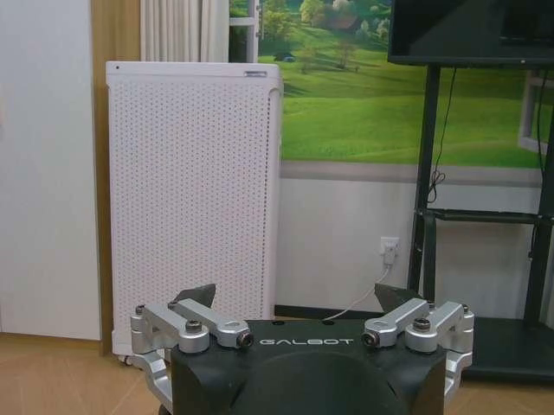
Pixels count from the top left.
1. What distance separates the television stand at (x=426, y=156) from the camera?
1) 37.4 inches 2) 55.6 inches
2
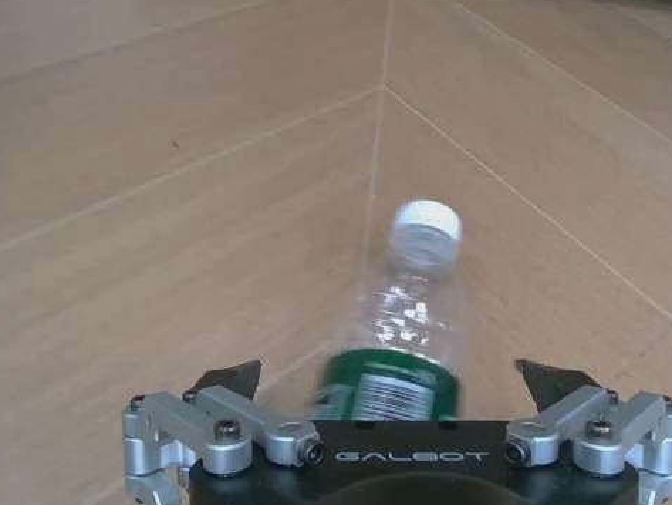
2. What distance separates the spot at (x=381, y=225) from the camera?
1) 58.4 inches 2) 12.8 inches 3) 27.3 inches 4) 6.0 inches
2
